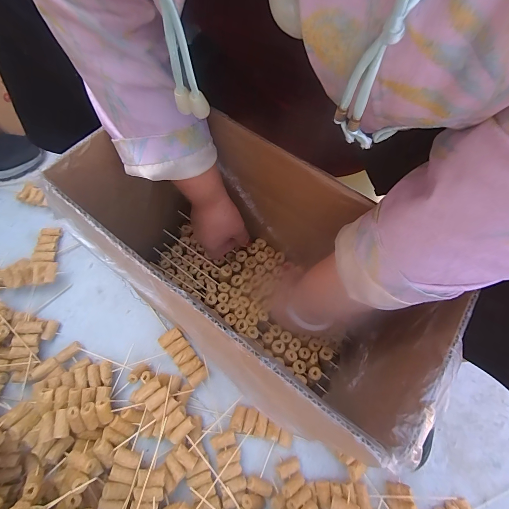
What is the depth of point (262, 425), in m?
0.486
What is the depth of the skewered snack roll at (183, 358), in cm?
53.4
